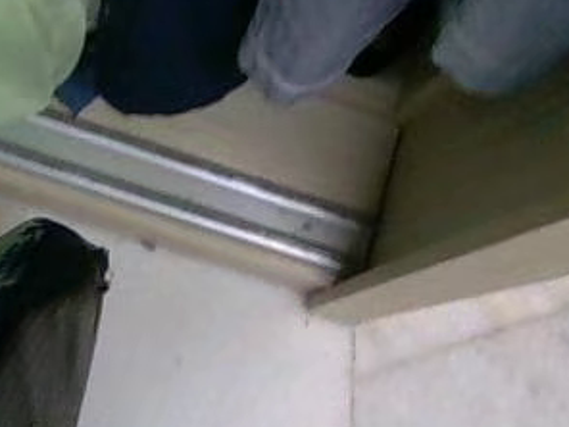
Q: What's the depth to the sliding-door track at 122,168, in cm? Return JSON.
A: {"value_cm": 60.4}
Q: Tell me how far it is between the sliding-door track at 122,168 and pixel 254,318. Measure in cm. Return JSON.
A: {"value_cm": 18.7}
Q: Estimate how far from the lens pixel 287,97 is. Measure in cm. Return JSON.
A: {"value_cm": 37.7}
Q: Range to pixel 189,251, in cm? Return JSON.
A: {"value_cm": 67.0}
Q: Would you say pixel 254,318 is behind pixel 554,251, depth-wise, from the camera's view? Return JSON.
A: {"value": true}
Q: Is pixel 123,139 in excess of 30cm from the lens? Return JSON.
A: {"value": true}
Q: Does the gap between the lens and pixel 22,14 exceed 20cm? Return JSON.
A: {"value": true}
